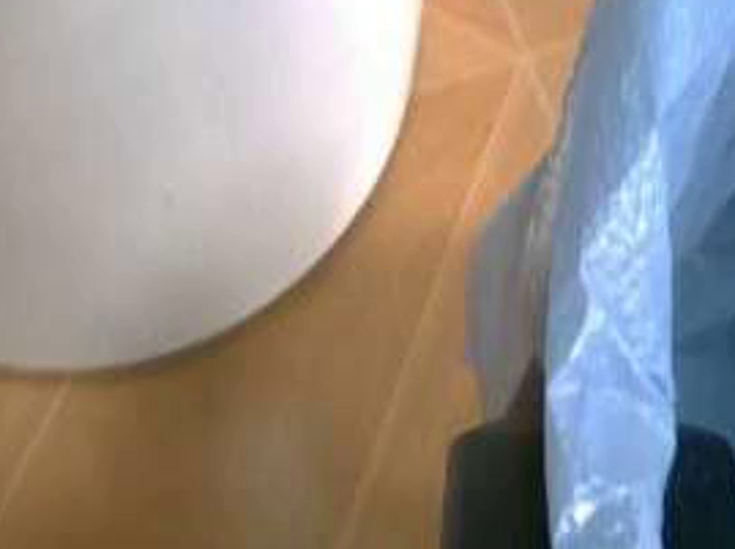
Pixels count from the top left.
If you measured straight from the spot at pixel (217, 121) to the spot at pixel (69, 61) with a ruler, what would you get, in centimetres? It comes to 6.0 cm.
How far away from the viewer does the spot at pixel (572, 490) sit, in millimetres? Around 94 mm.
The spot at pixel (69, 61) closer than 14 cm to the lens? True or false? false
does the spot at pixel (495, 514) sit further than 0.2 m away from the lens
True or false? false
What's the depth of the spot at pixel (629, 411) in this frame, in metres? It's about 0.095 m away.
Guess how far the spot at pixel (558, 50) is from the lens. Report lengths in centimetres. I'd say 52.7 cm.
